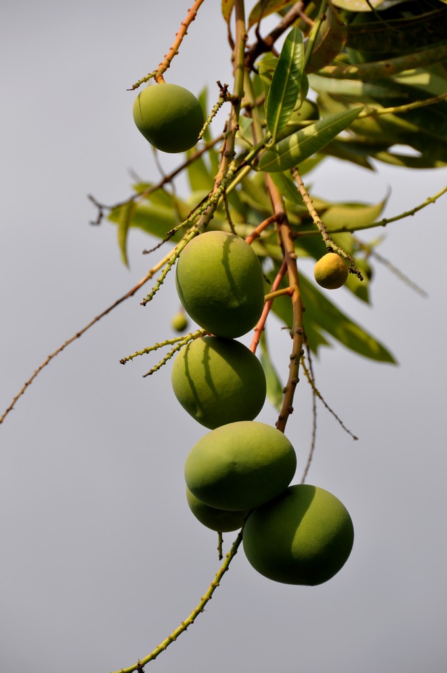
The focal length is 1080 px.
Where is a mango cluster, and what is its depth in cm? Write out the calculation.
Position in the image: (233, 436)
Edge pixels: (193, 240), (290, 581)
Span in pixels = √((290 − 193)² + (581 − 240)²) = 355 px
True span ≈ 25.7 cm
Distance from the camera = focal length × true span / span in pixels = 1080 × 25.7 / 355 = 78.2 cm
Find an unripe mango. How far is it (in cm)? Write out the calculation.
Position in the image: (300, 536)
Edge pixels: (246, 551), (351, 522)
Span in pixels = √((351 − 246)² + (551 − 522)²) = 109 px
True span ≈ 7.7 cm
Distance from the camera = focal length × true span / span in pixels = 1080 × 7.7 / 109 = 76.3 cm
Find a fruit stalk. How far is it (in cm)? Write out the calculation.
Position in the image: (294, 301)
Edge pixels: (268, 175), (284, 428)
Span in pixels = √((284 − 268)² + (428 − 175)²) = 254 px
True span ≈ 19.8 cm
Distance from the camera = focal length × true span / span in pixels = 1080 × 19.8 / 254 = 84.2 cm
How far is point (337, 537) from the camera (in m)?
0.769
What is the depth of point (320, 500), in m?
0.770
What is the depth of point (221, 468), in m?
0.755
